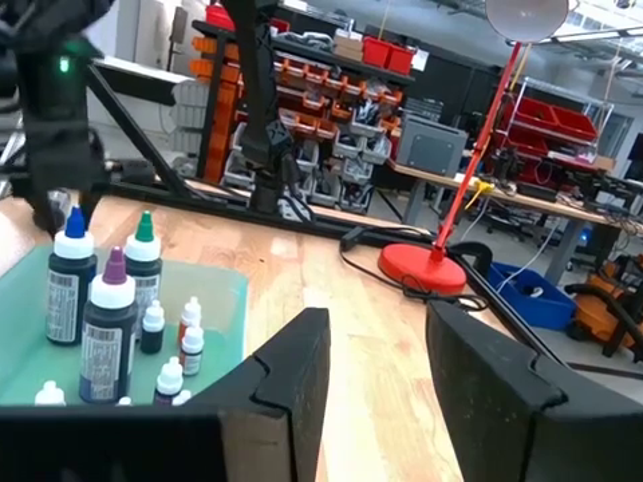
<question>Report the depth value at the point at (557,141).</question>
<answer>3.52 m</answer>
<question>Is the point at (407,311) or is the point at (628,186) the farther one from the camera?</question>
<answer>the point at (628,186)</answer>
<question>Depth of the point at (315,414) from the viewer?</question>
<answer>0.08 m</answer>
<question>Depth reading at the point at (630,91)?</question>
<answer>4.53 m</answer>
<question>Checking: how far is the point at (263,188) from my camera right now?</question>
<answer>0.74 m</answer>
